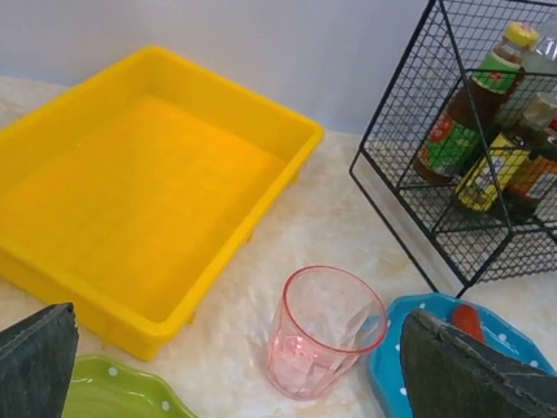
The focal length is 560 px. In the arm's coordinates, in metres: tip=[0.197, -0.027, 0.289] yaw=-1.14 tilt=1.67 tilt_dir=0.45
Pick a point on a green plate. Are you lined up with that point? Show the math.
Green plate: pixel (118, 397)
Spot straight below the gripper: below the image
Error right in the image ≈ -0.024 m
Error up in the image ≈ 0.130 m
Image right, in the arm's axes = (cos(yaw), sin(yaw)) = (cos(-1.14), sin(-1.14)) = (0.418, -0.909)
Image up, in the arm's axes = (-sin(yaw), cos(yaw)) = (0.909, 0.418)
Move = error right · image right + error up · image up = -0.024 · (0.418, -0.909) + 0.130 · (0.909, 0.418) = (0.108, 0.076) m
Goal = tip + move = (0.197, -0.027) + (0.108, 0.076) = (0.305, 0.049) m
Length of the move = √(0.108² + 0.076²) = 0.132 m
Lined up (within 0.02 m)? 0.132 ≥ 0.02, so no
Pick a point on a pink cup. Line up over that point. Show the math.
Pink cup: pixel (331, 314)
Spot straight below the gripper: below the image
Error right in the image ≈ 0.140 m
Error up in the image ≈ 0.210 m
Image right, in the arm's axes = (cos(yaw), sin(yaw)) = (cos(-1.14), sin(-1.14)) = (0.418, -0.909)
Image up, in the arm's axes = (-sin(yaw), cos(yaw)) = (0.909, 0.418)
Move = error right · image right + error up · image up = 0.140 · (0.418, -0.909) + 0.210 · (0.909, 0.418) = (0.249, -0.039) m
Goal = tip + move = (0.197, -0.027) + (0.249, -0.039) = (0.446, -0.066) m
Length of the move = √(0.249² + (-0.039)²) = 0.252 m
Lined up before the move (within 0.02 m)? 0.252 ≥ 0.02, so no
